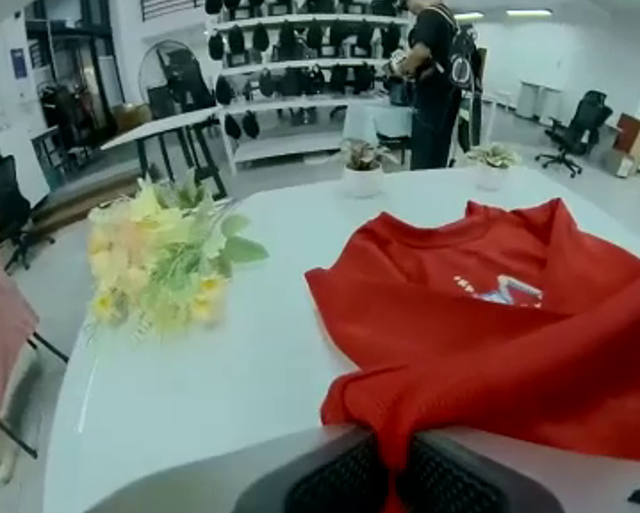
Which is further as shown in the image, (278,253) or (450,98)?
(450,98)

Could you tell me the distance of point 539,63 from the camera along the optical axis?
3685 millimetres

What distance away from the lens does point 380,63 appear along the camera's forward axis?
238.8cm

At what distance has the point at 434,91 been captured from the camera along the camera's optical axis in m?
1.378

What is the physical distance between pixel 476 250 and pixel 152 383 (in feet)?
1.094

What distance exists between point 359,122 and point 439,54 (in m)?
0.884

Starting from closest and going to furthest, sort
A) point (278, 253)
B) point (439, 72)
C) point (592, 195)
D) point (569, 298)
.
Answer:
point (569, 298)
point (278, 253)
point (439, 72)
point (592, 195)

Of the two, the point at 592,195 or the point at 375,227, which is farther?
the point at 592,195

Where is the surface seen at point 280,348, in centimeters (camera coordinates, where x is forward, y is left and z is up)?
(21.3, 3.3, -7.3)

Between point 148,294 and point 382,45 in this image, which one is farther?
point 382,45

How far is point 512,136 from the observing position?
354.5 cm

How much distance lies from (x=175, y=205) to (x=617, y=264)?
1.645ft

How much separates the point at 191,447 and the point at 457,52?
1861mm

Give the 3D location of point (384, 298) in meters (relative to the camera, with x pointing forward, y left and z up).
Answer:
(0.204, -0.049, -0.033)

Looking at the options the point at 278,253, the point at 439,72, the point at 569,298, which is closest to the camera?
the point at 569,298

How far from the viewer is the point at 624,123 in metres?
2.333

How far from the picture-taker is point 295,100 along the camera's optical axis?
253.4 cm

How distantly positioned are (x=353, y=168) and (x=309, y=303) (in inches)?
8.59

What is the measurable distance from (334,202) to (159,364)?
0.961 ft

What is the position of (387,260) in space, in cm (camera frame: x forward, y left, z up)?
(25.6, -6.5, -0.4)

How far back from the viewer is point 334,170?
2.697m

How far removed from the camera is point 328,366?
0.195 metres

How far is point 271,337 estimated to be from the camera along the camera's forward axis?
22.3cm
